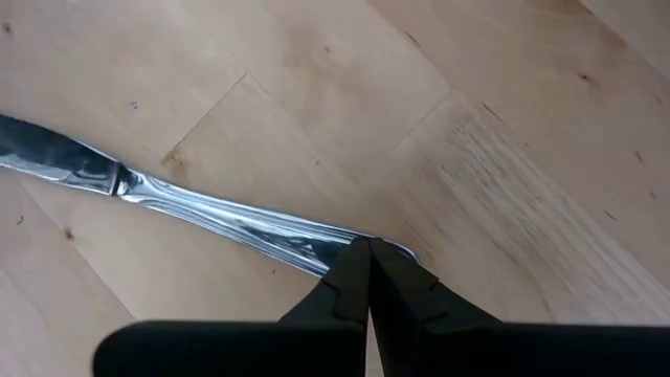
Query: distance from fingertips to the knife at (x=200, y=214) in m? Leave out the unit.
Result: 0.059
